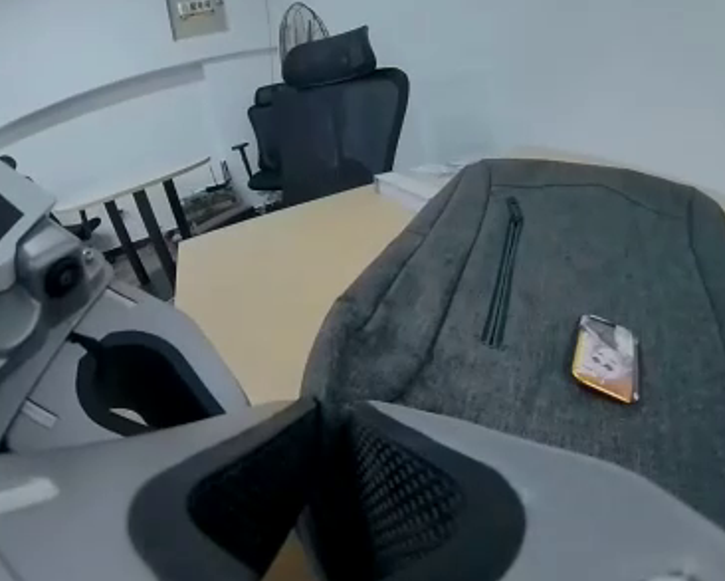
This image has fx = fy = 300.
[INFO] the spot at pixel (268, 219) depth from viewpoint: 51.9 cm
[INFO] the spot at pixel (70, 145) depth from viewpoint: 151.0 cm
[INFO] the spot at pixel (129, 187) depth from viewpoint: 109.3 cm
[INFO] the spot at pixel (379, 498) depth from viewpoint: 9.0 cm
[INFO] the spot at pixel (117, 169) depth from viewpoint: 180.5 cm
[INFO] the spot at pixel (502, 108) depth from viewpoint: 86.6 cm
